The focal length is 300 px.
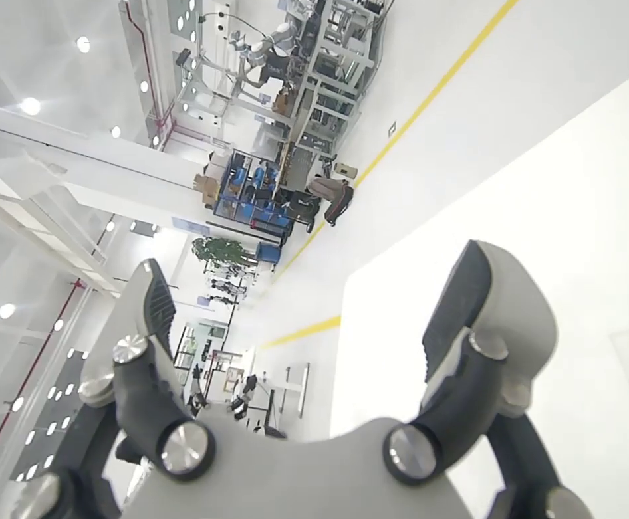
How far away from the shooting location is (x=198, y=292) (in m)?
7.059

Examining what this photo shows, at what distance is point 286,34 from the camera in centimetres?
328.7

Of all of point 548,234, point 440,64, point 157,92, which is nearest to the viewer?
point 548,234

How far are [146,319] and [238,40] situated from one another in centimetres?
442.8

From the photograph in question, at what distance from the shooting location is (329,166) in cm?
417.9

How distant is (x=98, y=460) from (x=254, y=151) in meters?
4.710

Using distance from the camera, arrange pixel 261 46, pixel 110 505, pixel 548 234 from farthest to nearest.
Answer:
pixel 261 46, pixel 548 234, pixel 110 505

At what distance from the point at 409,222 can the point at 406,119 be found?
3.412 feet

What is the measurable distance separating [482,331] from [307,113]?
4.323 meters

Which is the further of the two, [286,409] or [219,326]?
[219,326]

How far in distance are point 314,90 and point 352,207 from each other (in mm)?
1857

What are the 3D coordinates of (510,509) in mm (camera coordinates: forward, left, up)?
(71, -43, -54)

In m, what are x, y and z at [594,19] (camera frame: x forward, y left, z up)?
(1.156, -1.102, 0.954)

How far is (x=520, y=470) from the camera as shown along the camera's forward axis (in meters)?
0.075

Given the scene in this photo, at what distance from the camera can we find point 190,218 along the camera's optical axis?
17.040 feet

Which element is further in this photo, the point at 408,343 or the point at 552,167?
the point at 408,343

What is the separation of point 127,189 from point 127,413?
5.934 metres

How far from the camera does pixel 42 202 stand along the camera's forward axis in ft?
16.651

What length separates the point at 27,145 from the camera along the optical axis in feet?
14.460

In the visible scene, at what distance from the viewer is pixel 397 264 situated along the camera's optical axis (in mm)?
745

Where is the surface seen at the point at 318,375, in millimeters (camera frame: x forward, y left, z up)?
(2741, -29, -1032)

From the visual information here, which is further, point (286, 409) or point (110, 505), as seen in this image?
point (286, 409)

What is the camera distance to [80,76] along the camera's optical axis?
17.322 ft
